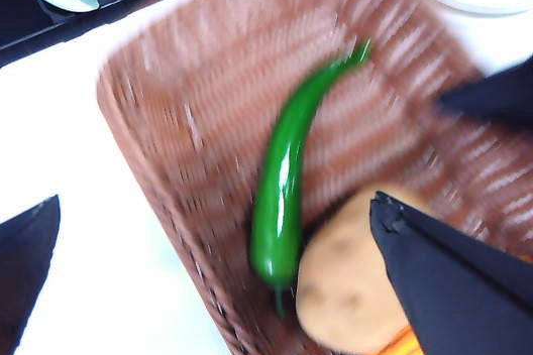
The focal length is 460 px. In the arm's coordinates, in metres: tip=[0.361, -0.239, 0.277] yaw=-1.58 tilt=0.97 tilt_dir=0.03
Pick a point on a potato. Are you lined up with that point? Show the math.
Potato: pixel (343, 279)
Spot straight below the gripper: (236, 349)
Offset right in the picture ~ 0.024 m
Offset up in the picture ~ -0.031 m (measured parallel to the ground, though from here the point appears above the landing spot)
Picture right, in the arm's axes = (cos(yaw), sin(yaw)) = (cos(-1.58), sin(-1.58)) = (-0.009, -1.000)
Picture up, in the arm's axes = (-sin(yaw), cos(yaw)) = (1.000, -0.009)
Move = offset right * picture right + offset up * picture up = 0.024 * (-0.009, -1.000) + (-0.031) * (1.000, -0.009) = (-0.031, -0.024) m
Goal = tip + move = (0.361, -0.239) + (-0.031, -0.024) = (0.330, -0.263) m
Distance to move = sqrt((-0.031)**2 + (-0.024)**2) = 0.039 m
Lined up (within 0.02 m)? 0.039 >= 0.02, so no
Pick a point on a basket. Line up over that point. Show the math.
Basket: pixel (193, 93)
Spot straight below the gripper: (236, 349)
Offset right in the picture ~ -0.030 m
Offset up in the picture ~ 0.174 m
Picture right, in the arm's axes = (cos(yaw), sin(yaw)) = (cos(-1.58), sin(-1.58)) = (-0.009, -1.000)
Picture up, in the arm's axes = (-sin(yaw), cos(yaw)) = (1.000, -0.009)
Move = offset right * picture right + offset up * picture up = -0.030 * (-0.009, -1.000) + 0.174 * (1.000, -0.009) = (0.174, 0.028) m
Goal = tip + move = (0.361, -0.239) + (0.174, 0.028) = (0.535, -0.211) m
Distance to move = sqrt(0.174**2 + 0.028**2) = 0.176 m
Already lined up (within 0.02 m)? 0.176 >= 0.02, so no
